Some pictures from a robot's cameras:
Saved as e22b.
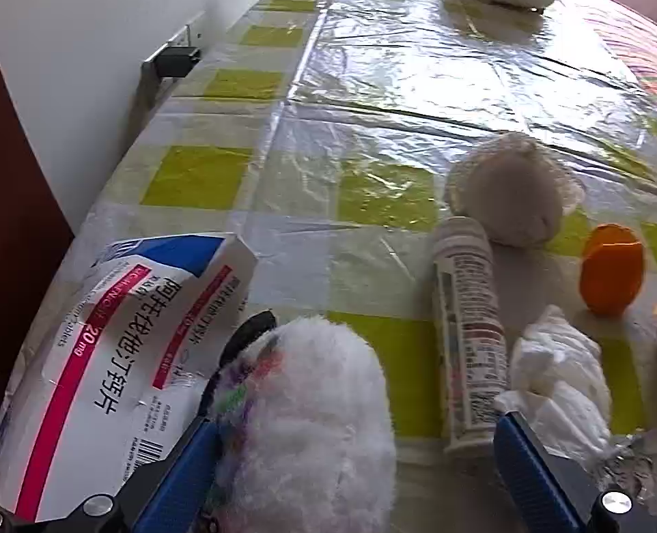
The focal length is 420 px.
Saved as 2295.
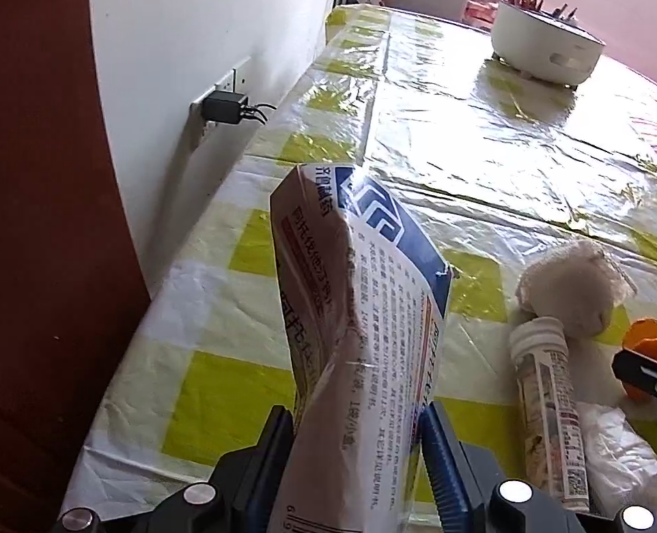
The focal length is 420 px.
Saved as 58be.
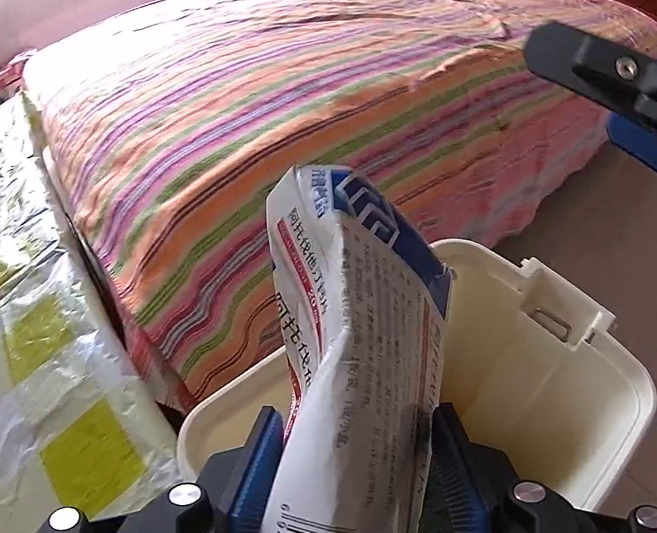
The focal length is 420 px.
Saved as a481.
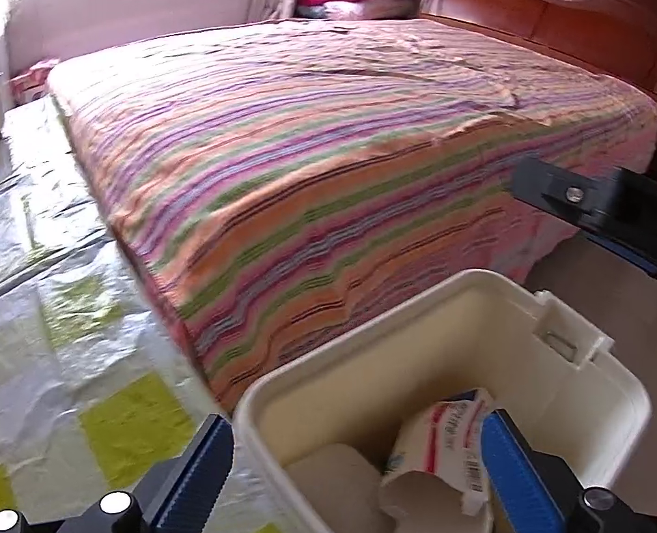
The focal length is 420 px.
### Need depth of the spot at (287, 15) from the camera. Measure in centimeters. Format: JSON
{"answer_cm": 243.7}

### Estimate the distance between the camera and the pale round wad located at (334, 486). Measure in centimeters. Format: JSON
{"answer_cm": 24.7}

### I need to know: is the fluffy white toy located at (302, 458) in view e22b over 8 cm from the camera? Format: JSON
{"answer": true}

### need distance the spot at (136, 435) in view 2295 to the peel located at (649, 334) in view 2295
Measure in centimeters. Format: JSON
{"answer_cm": 29.7}

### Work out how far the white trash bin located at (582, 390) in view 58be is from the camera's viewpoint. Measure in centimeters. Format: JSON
{"answer_cm": 21.6}

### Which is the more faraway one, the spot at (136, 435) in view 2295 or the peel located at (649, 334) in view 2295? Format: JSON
{"answer": "peel located at (649, 334) in view 2295"}

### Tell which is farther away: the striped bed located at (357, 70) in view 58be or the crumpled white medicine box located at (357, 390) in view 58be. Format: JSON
{"answer": "striped bed"}

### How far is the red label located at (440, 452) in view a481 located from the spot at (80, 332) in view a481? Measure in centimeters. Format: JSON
{"answer_cm": 25.0}

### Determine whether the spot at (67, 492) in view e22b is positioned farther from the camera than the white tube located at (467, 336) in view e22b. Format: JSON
{"answer": false}

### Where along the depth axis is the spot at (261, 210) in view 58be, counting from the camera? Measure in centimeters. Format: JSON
{"answer_cm": 35.1}

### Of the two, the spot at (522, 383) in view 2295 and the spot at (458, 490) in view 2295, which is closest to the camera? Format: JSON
{"answer": "spot at (458, 490) in view 2295"}

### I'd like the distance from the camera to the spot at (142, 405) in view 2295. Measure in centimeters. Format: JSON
{"answer_cm": 17.4}

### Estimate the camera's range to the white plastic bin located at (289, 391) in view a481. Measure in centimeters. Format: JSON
{"answer_cm": 21.6}

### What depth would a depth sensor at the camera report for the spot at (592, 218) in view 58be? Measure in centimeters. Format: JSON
{"answer_cm": 98.3}

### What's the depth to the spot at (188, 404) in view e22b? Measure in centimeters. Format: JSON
{"answer_cm": 14.3}

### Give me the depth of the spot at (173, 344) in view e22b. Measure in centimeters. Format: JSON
{"answer_cm": 14.9}

